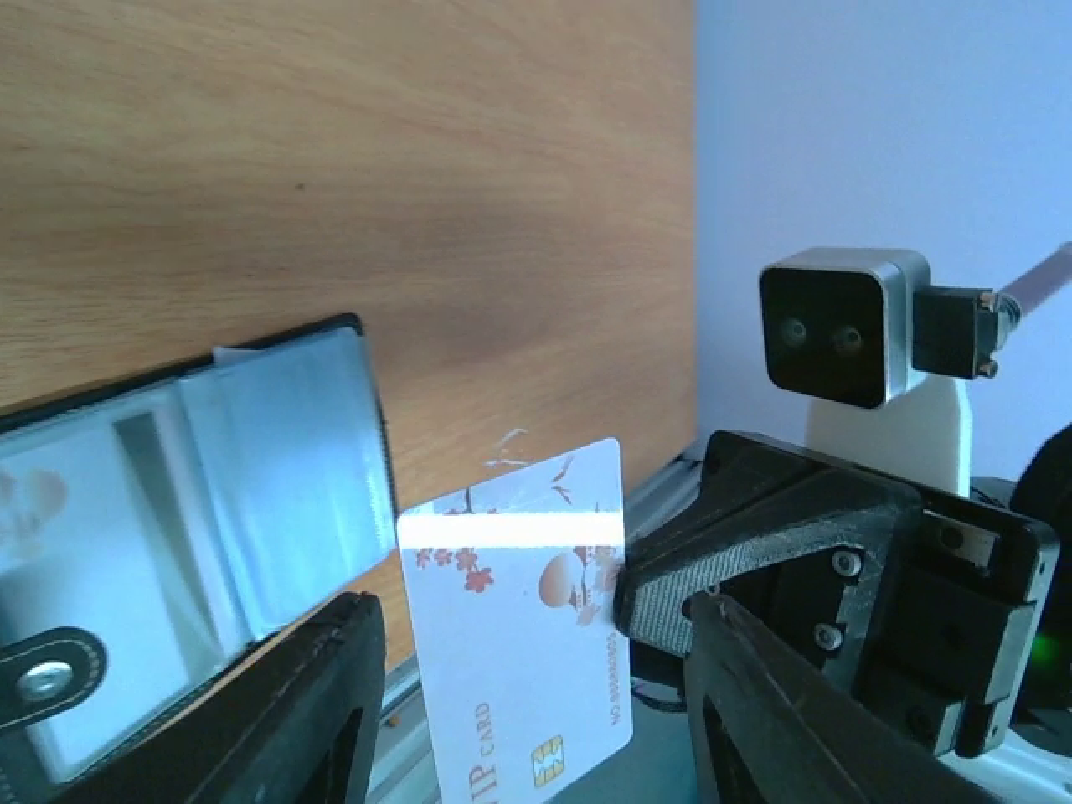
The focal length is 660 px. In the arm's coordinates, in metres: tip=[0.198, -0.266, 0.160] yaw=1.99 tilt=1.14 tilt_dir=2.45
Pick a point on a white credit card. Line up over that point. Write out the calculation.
White credit card: at (511, 560)
Where the gripper would land: (30, 518)
Error right in the picture ≈ 0.033 m
Error up in the picture ≈ -0.002 m
Picture right, in the arm's axes = (cos(yaw), sin(yaw)) = (cos(1.99), sin(1.99)) = (-0.407, 0.913)
Picture up, in the arm's axes = (-sin(yaw), cos(yaw)) = (-0.913, -0.407)
Move = error right × picture right + error up × picture up = 0.033 × (-0.407, 0.913) + (-0.002) × (-0.913, -0.407) = (-0.012, 0.031) m
Goal = tip + move = (0.198, -0.266) + (-0.012, 0.031) = (0.186, -0.235) m
Distance to move = √((-0.012)² + 0.031²) = 0.033 m
Lined up before moving (within 0.02 m)? 0.033 ≥ 0.02, so no
